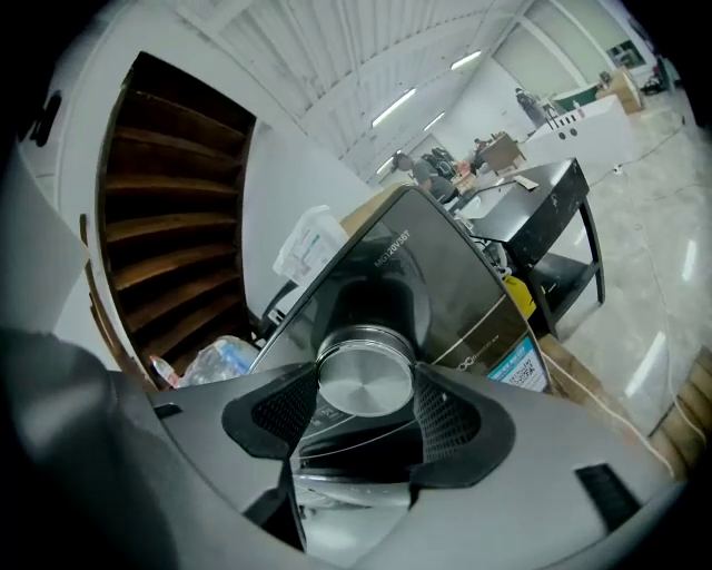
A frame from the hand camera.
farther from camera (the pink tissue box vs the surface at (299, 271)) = no pink tissue box in view
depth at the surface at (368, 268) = 9.2 cm
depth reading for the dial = 8.6 cm
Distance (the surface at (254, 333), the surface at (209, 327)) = 59.5 cm
